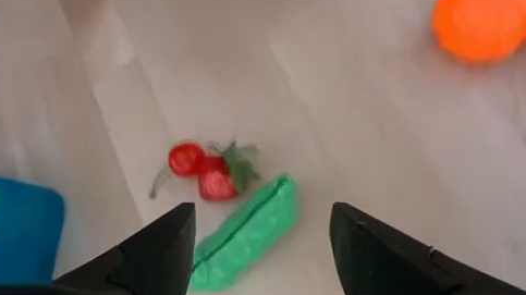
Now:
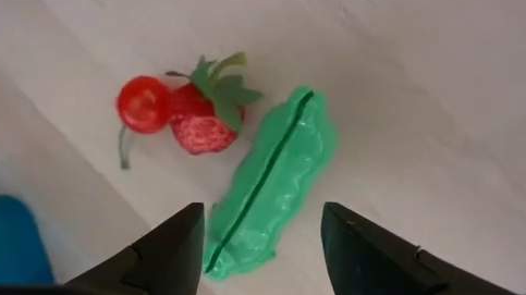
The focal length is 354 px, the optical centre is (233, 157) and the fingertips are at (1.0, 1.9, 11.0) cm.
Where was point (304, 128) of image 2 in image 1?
[279, 197]
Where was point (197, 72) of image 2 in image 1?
[227, 151]
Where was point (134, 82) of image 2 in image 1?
[187, 143]
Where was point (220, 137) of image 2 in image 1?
[227, 191]
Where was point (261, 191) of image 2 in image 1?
[238, 233]
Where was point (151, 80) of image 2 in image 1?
[198, 146]
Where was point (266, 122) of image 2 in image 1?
[255, 193]
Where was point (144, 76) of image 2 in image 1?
[194, 142]
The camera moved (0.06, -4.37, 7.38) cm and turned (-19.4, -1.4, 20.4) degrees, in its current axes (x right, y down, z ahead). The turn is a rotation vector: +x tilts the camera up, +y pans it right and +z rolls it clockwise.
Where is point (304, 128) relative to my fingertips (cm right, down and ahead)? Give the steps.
In image 1: (279, 197)
Lens distortion: small
Without the rotation = (279, 197) rotated by (19.4, 1.4, -20.4) degrees = (279, 57)
Disparity in y = 57 - 128 = -71 px
Pixels from centre = 57 - 157 = -100 px
Depth = (focal length * move down - pixels from centre * move ahead) / disparity = (354 * (-4.37) - (-100) * 7.38) / (-71) = (-1546.98 - (-738)) / (-71) = -808.98 / (-71) = 11.4 cm
Right of the camera = (x - centre x) * depth / focal length = (304 - 233) * 11.4 / 354 = 2.3 cm
Down from the camera = (y - centre y) * depth / focal length = (128 - 157) * 11.4 / 354 = -0.9 cm
From the fingertips = (right, down, depth) - fingertips = (2.3, -0.9, 11.4) - (1.0, 1.9, 11.0) = (1.3, -2.8, 0.4) cm
Between the fingers? no
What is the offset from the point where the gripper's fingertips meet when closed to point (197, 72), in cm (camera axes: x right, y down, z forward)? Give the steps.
In image 1: (227, 151)
Lens distortion: small
Without the rotation = (227, 151) rotated by (19.4, 1.4, -20.4) degrees = (211, 29)
Disparity in y = 29 - 72 = -43 px
Pixels from centre = 29 - 157 = -128 px
Depth = (focal length * move down - pixels from centre * move ahead) / disparity = (354 * (-4.37) - (-128) * 7.38) / (-43) = (-1546.98 - (-944.64)) / (-43) = -602.34 / (-43) = 14.0 cm
Right of the camera = (x - centre x) * depth / focal length = (197 - 233) * 14.0 / 354 = -1.4 cm
Down from the camera = (y - centre y) * depth / focal length = (72 - 157) * 14.0 / 354 = -3.4 cm
From the fingertips = (right, down, depth) - fingertips = (-1.4, -3.4, 14.0) - (1.0, 1.9, 11.0) = (-2.4, -5.3, 3.0) cm
Between the fingers? no
